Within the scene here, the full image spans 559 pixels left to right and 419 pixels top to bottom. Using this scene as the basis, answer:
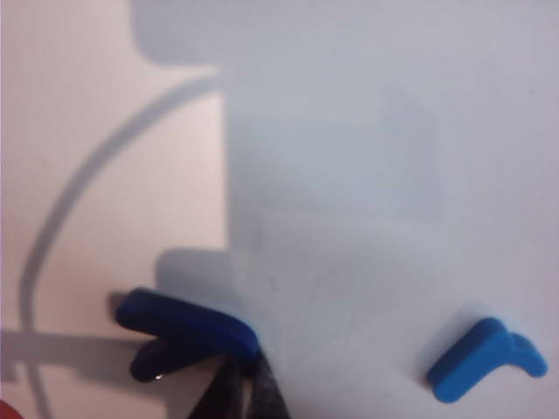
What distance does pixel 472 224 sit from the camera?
0.085 meters

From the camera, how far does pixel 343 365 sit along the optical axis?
9.9cm

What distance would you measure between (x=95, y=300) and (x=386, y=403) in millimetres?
78

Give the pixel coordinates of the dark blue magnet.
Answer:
(188, 332)

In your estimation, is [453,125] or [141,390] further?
[141,390]

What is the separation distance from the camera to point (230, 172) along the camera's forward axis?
0.086 metres

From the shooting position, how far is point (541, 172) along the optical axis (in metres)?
0.081

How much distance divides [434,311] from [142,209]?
0.071 metres

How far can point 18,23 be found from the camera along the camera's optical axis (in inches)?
3.12

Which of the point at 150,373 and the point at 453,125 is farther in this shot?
the point at 150,373

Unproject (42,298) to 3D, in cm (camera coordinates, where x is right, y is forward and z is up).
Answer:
(-6.1, 10.0, -2.2)

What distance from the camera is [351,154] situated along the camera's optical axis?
82 mm

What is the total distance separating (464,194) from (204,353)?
0.226ft

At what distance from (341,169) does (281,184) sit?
0.013 meters

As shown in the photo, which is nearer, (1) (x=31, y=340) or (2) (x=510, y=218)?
(2) (x=510, y=218)

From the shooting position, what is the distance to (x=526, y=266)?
87mm

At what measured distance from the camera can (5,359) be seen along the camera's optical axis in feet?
0.352

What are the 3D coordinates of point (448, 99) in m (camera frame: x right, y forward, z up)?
(0.032, 0.078, 0.021)
